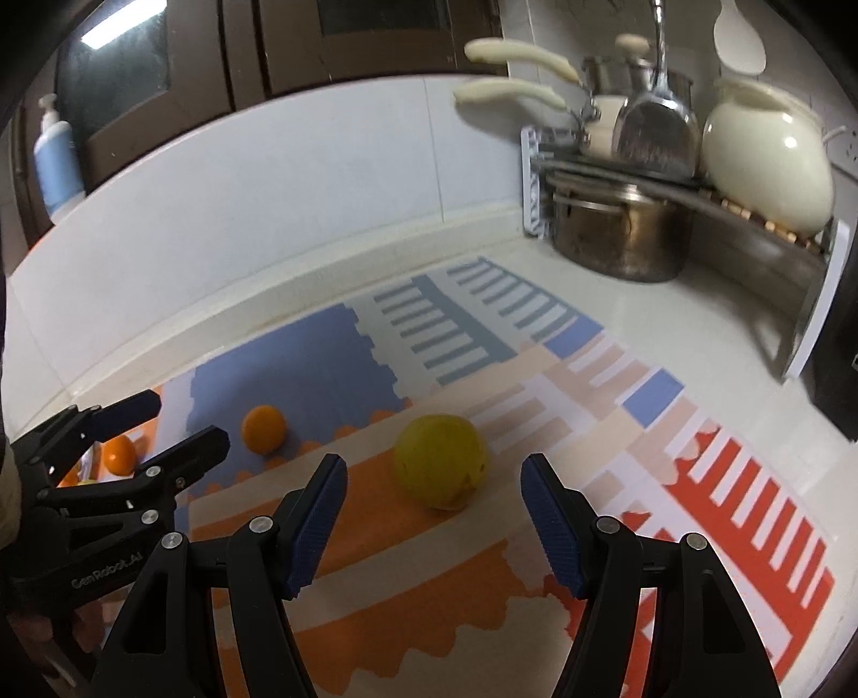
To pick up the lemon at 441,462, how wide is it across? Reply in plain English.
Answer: From the image, the width of the lemon at 441,462 is estimated at 0.046 metres.
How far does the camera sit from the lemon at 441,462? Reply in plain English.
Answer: The distance between the lens and the lemon at 441,462 is 0.147 metres.
